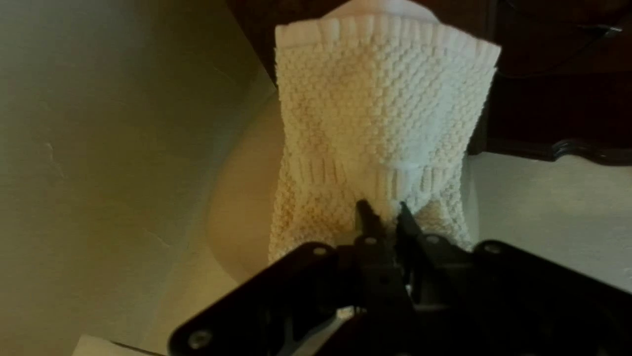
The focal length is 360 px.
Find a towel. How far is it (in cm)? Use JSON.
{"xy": [370, 108], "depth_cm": 14.5}
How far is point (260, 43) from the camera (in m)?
0.38
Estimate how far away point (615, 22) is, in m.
0.39
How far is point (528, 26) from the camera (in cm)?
41.8
